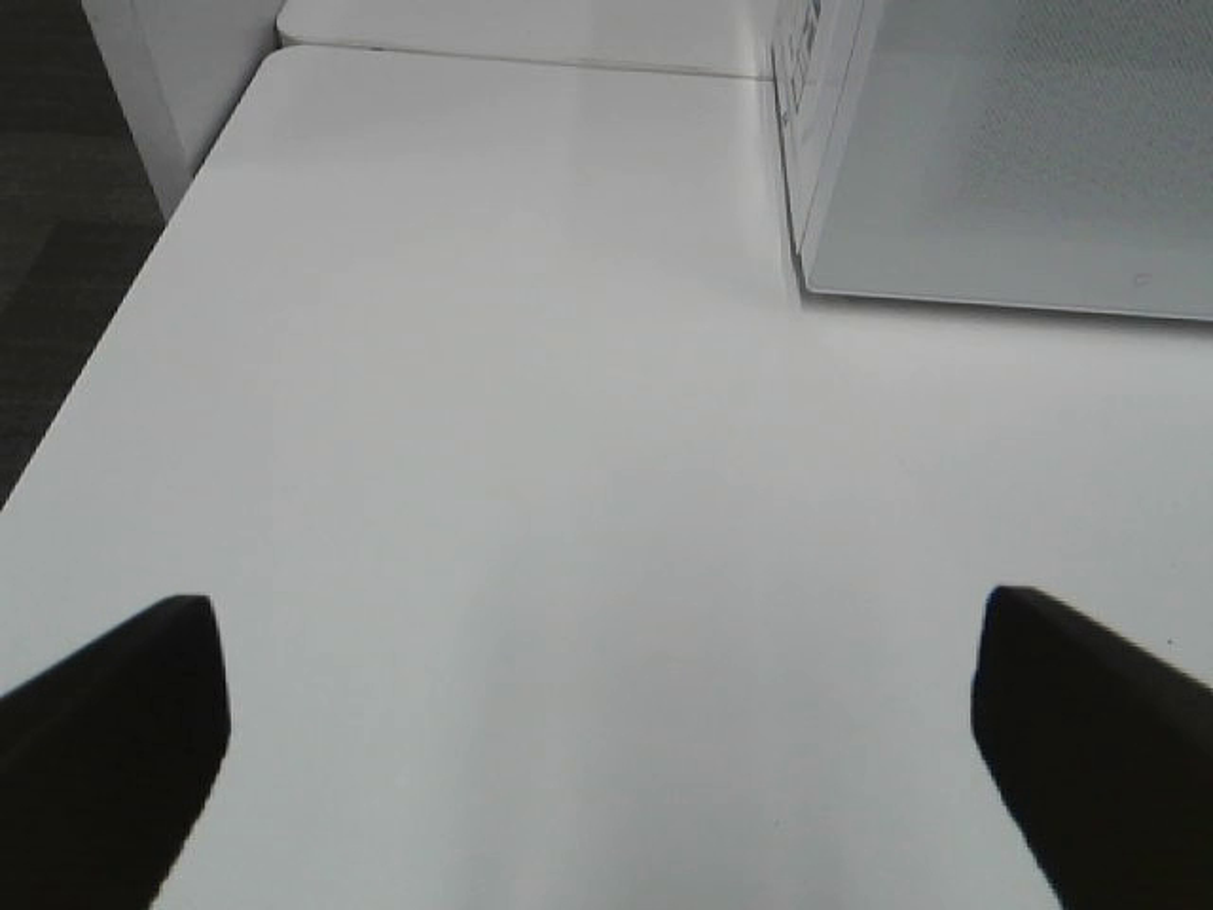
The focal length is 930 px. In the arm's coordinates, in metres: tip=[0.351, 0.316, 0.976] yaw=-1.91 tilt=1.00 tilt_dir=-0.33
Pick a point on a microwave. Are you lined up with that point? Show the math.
Microwave: pixel (1005, 152)
Where the gripper would land if lowered vertically: below the picture
Gap right in the picture ≈ 0.189 m
Gap up in the picture ≈ 0.315 m
Picture right, in the arm's axes = (cos(yaw), sin(yaw)) = (cos(-1.91), sin(-1.91)) = (-0.333, -0.943)
Picture up, in the arm's axes = (-sin(yaw), cos(yaw)) = (0.943, -0.333)
Move = gap right * picture right + gap up * picture up = 0.189 * (-0.333, -0.943) + 0.315 * (0.943, -0.333) = (0.234, -0.283) m
Target = tip + move = (0.351, 0.316) + (0.234, -0.283) = (0.585, 0.033) m
Distance to move = sqrt(0.234^2 + (-0.283)^2) = 0.367 m
Lined up (within 0.02 m)? 0.367 >= 0.02, so no
